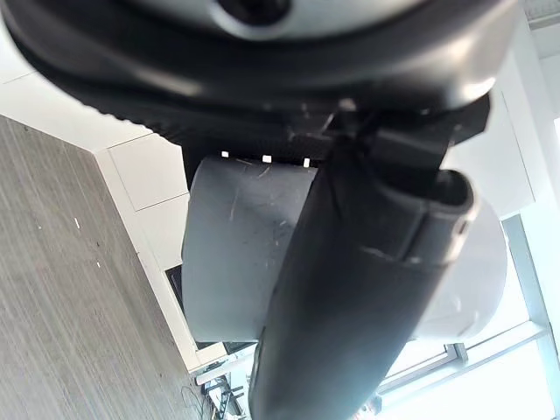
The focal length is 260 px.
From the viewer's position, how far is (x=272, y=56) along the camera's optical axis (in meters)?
0.045

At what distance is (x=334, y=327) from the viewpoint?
62 mm

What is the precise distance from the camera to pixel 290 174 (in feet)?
0.289

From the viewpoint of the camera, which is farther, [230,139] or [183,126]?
[230,139]

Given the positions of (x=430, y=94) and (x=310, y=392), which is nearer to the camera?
(x=430, y=94)

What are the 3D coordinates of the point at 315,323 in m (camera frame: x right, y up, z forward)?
(0.006, -0.025, 0.063)

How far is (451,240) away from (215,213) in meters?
0.062

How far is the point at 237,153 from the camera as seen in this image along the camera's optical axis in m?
0.091

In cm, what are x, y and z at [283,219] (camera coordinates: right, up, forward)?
(-0.3, 0.0, 8.2)

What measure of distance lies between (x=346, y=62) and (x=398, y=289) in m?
0.045

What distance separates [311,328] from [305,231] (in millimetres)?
23

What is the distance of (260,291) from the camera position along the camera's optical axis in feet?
0.269

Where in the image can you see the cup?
(232, 253)

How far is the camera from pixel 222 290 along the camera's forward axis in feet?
0.268

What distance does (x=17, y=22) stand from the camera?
0.143 feet

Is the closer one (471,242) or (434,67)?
(434,67)

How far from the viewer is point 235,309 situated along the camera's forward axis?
8.3 centimetres

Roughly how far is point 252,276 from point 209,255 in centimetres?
1.4
